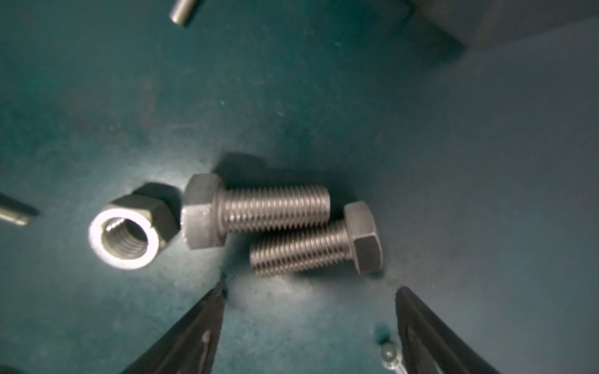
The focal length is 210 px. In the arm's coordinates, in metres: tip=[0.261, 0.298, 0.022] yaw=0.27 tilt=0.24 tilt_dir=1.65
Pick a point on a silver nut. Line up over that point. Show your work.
Silver nut: pixel (128, 238)
Where the gripper would land: (306, 289)
Error right in the picture ~ -0.069 m
Error up in the picture ~ 0.032 m
Picture right, in the arm's axes = (cos(yaw), sin(yaw)) = (cos(0.27), sin(0.27)) = (0.964, 0.267)
Picture up, in the arm's axes = (-sin(yaw), cos(yaw)) = (-0.267, 0.964)
Move = error right * picture right + error up * picture up = -0.069 * (0.964, 0.267) + 0.032 * (-0.267, 0.964) = (-0.075, 0.012) m
Target = tip + move = (0.261, 0.298) + (-0.075, 0.012) = (0.186, 0.310) m
Length of the move = sqrt((-0.075)**2 + 0.012**2) = 0.076 m
Already lined up (within 0.02 m)? 0.076 >= 0.02, so no
